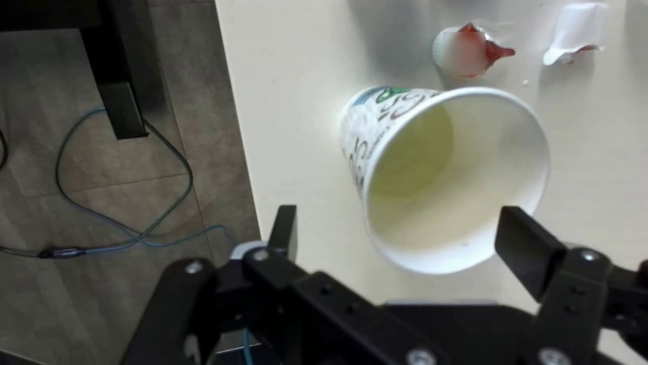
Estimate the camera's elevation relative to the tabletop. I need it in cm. 25.2cm
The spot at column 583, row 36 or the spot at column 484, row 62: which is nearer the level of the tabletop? The spot at column 583, row 36
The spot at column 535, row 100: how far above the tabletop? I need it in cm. 0.0cm
